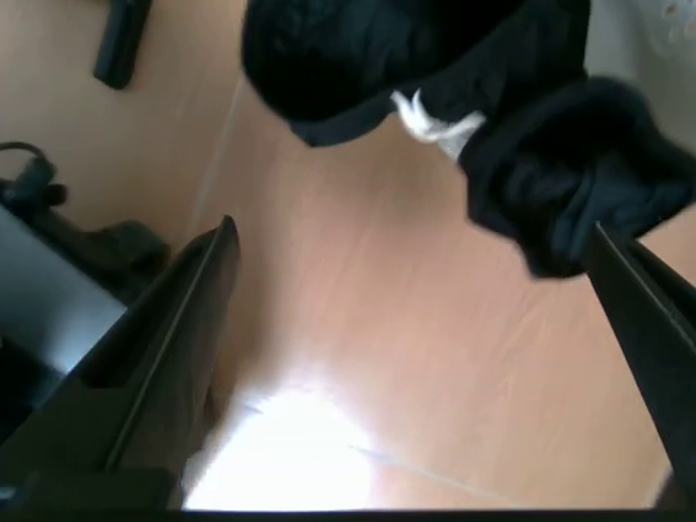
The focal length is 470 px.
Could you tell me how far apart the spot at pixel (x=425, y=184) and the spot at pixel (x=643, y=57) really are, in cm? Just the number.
32.4

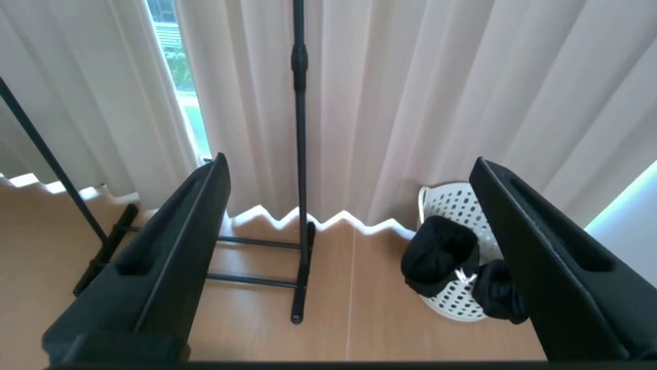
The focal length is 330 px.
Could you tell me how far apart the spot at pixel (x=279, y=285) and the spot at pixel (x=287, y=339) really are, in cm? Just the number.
18.9

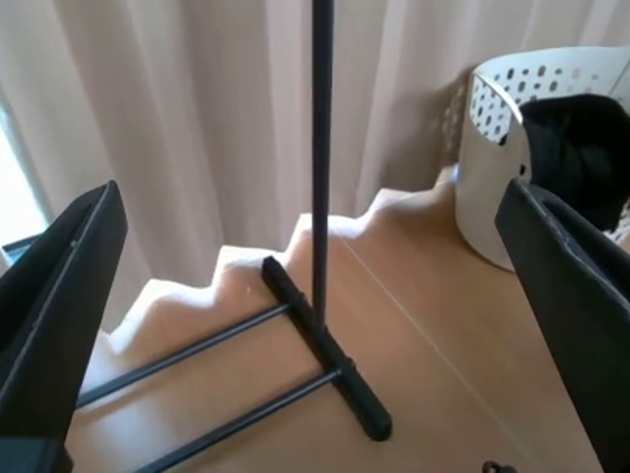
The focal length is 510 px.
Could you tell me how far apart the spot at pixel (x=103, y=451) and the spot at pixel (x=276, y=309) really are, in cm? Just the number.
37.5

